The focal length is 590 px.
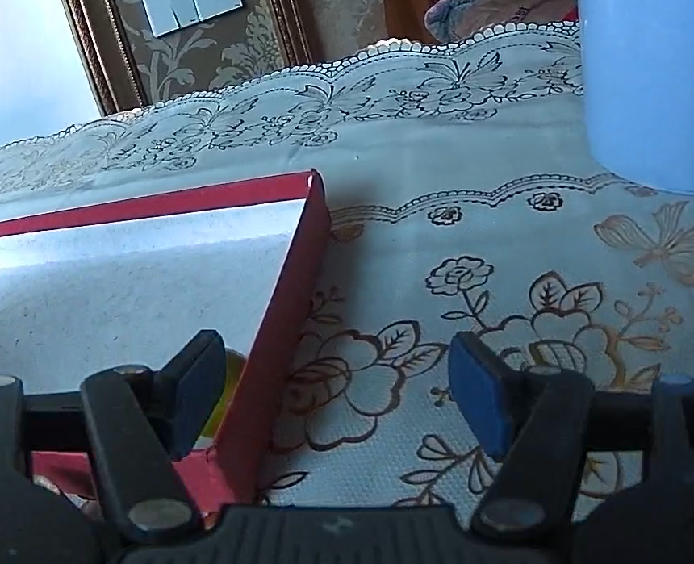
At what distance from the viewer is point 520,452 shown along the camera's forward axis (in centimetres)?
7.3

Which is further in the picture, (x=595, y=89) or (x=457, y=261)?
(x=595, y=89)

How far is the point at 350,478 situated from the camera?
0.620ft

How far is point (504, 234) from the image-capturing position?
0.929 ft

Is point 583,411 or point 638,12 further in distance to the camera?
point 638,12

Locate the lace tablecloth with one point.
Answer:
[678, 331]

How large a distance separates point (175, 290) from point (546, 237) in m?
0.189

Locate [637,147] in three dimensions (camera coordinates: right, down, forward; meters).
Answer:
(0.154, -0.066, 0.284)

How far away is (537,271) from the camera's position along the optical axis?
0.831 feet

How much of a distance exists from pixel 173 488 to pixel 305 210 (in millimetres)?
225

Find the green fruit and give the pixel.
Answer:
(230, 386)

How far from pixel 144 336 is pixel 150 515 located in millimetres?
232

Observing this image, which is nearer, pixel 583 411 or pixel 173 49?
pixel 583 411

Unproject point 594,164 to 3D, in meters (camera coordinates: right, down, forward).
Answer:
(0.142, -0.064, 0.319)

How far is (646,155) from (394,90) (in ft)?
0.911

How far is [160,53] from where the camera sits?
0.939 metres

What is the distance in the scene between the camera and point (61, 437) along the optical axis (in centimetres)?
8.6

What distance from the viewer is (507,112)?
1.334 ft

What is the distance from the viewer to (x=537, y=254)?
263 mm

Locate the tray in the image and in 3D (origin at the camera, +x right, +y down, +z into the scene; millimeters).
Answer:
[290,298], at (-23, 7, 245)
